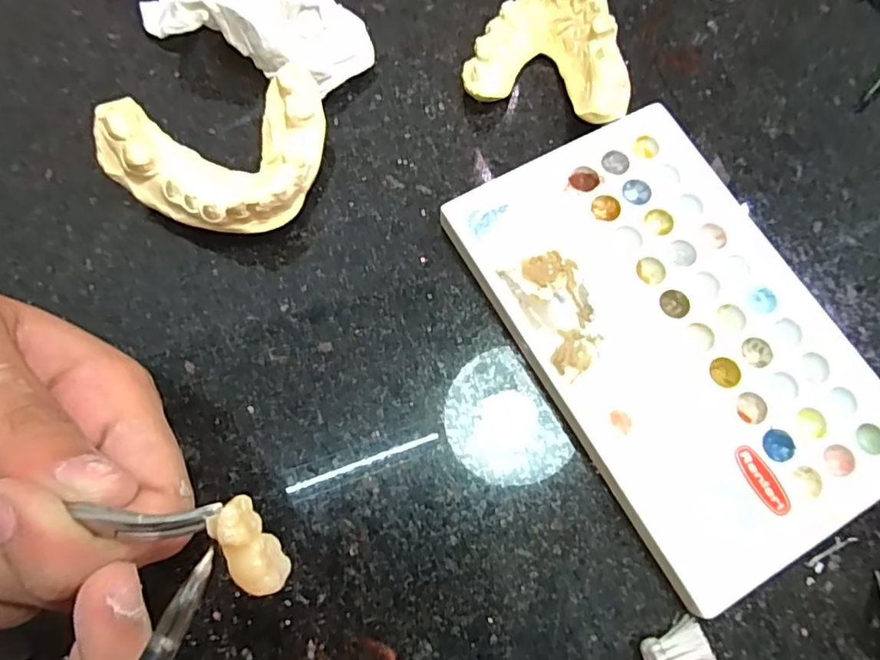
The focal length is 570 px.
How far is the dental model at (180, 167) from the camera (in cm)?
19.5
